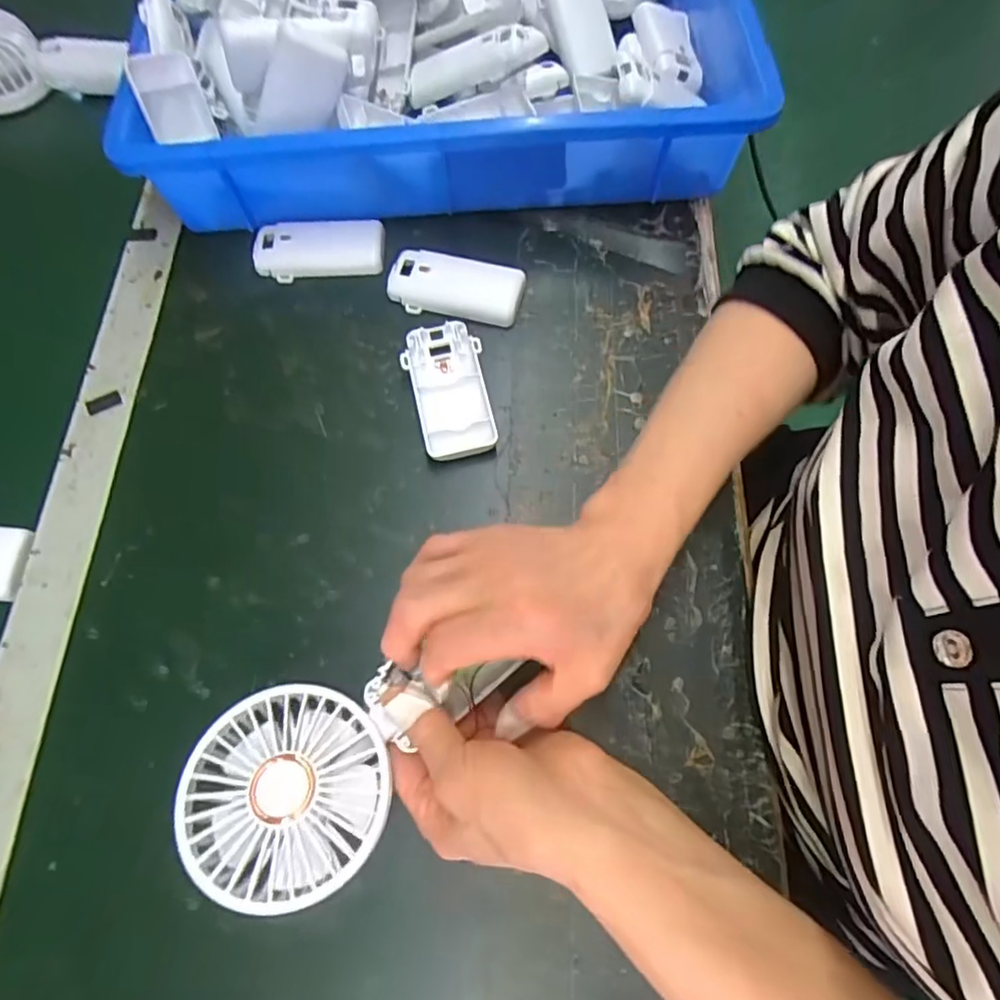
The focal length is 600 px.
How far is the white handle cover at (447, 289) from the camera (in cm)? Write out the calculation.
Opposite edges: (387, 276), (520, 301)
True span ≈ 9.4 cm
Apparent span = √((520 - 387)² + (301 - 276)²) = 135 px
Depth = focal length × true span / apparent span = 600 × 9.4 / 135 = 41.8 cm
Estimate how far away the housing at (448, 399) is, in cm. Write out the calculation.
Opposite edges: (434, 326), (463, 457)
True span ≈ 8.8 cm
Apparent span = √((463 - 434)² + (457 - 326)²) = 134 px
Depth = focal length × true span / apparent span = 600 × 8.8 / 134 = 39.4 cm
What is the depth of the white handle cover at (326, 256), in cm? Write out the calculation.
Opposite edges: (252, 254), (384, 249)
True span ≈ 9.6 cm
Apparent span = √((384 - 252)² + (254 - 249)²) = 132 px
Depth = focal length × true span / apparent span = 600 × 9.6 / 132 = 43.6 cm
